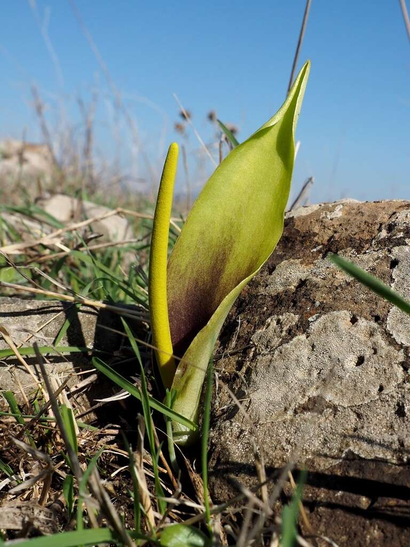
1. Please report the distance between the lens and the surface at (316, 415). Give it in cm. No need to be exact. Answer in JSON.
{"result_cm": 27}
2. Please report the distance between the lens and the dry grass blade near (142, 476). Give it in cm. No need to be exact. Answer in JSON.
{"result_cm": 25}
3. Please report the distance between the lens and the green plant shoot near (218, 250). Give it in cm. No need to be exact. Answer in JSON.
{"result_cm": 30}
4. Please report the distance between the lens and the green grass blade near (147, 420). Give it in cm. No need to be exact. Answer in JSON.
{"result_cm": 27}
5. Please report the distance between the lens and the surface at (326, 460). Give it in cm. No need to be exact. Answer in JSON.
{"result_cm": 26}
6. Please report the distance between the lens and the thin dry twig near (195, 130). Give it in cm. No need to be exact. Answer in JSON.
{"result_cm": 41}
